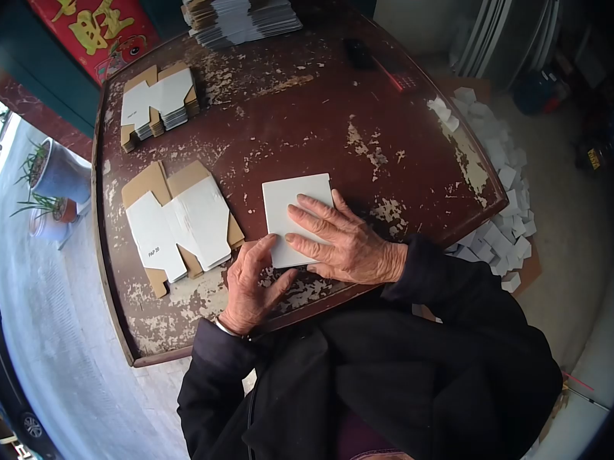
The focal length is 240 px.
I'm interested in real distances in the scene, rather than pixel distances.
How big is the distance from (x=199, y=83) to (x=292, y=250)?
0.477 metres

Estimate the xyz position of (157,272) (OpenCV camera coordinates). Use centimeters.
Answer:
(-26.8, 7.8, 36.0)

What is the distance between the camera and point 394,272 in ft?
0.941

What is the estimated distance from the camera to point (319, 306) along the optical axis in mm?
350

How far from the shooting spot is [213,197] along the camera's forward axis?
383mm

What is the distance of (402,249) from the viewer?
11.71 inches

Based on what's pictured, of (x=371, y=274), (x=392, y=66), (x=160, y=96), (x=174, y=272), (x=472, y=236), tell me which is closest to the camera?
(x=371, y=274)

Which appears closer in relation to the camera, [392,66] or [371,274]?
[371,274]

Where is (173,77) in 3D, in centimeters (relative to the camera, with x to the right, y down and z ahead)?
(-31.4, -36.8, 41.3)

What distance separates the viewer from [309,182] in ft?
1.026

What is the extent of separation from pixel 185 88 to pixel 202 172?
217 mm

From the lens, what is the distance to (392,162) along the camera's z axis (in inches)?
16.20

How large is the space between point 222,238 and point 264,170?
14.1 cm

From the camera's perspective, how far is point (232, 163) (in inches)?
16.02

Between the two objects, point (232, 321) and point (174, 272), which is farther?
point (174, 272)

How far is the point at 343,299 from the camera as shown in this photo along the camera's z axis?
0.353 m

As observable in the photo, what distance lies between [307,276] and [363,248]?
13.0 centimetres

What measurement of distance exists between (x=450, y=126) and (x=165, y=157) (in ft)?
2.055

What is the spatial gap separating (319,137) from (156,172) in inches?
13.20

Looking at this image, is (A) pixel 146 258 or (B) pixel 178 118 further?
(B) pixel 178 118

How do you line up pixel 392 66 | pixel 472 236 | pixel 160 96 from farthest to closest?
pixel 472 236
pixel 392 66
pixel 160 96

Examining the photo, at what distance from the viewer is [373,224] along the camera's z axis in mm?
390

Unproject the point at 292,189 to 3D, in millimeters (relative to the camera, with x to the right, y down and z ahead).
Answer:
(-19, -54, 311)
